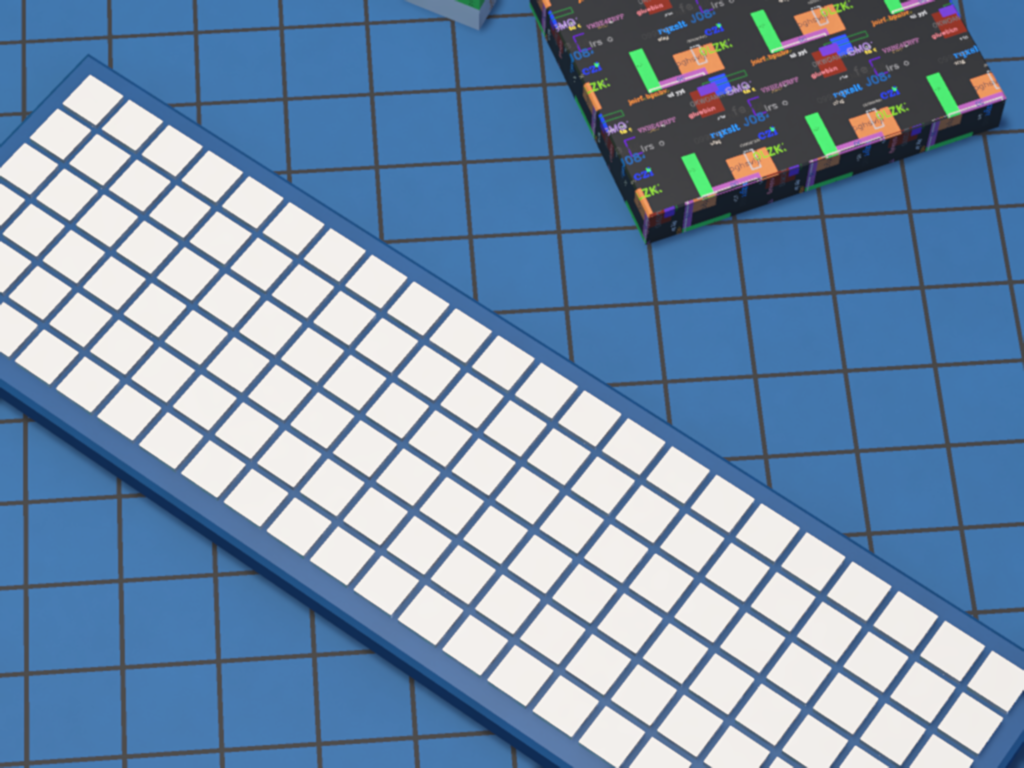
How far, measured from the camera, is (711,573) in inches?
42.79

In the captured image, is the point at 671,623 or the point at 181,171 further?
the point at 181,171

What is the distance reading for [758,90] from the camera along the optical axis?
46.41 inches

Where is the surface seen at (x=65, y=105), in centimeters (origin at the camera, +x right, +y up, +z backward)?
(-16.7, 10.4, -117.5)

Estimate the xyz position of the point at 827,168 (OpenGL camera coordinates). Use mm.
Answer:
(118, 81, -1173)

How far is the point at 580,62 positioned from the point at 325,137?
101 millimetres

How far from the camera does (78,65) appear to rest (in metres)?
1.188

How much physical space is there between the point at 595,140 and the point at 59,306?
213 millimetres

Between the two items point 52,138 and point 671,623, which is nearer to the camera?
point 671,623

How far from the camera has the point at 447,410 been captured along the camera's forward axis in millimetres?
1117

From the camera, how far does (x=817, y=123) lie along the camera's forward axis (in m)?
1.172

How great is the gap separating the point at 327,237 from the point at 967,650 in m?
0.277

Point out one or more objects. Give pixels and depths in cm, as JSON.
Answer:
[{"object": "keyboard", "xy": [452, 473], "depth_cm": 110.5}]

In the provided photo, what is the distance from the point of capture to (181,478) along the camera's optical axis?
1.104 m

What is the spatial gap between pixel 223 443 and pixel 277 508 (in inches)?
1.29

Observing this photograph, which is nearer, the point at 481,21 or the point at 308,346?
the point at 308,346

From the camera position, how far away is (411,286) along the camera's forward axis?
114.0cm

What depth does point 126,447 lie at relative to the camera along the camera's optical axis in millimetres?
1110
